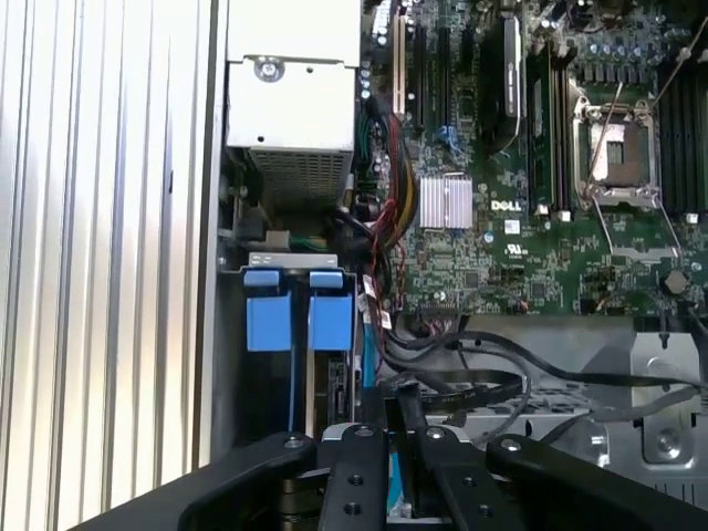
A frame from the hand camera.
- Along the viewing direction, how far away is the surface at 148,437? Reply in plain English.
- The camera sees the surface at 148,437 at a depth of 0.338 meters.
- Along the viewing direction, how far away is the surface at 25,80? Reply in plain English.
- The camera sees the surface at 25,80 at a depth of 0.354 meters.
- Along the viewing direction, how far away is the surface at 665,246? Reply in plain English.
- The camera sees the surface at 665,246 at a depth of 0.381 meters.
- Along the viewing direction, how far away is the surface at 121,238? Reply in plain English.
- The camera sees the surface at 121,238 at a depth of 0.351 meters.
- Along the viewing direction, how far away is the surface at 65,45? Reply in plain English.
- The camera sees the surface at 65,45 at a depth of 0.361 meters.
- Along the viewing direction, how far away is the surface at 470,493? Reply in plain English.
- The camera sees the surface at 470,493 at a depth of 0.077 meters.
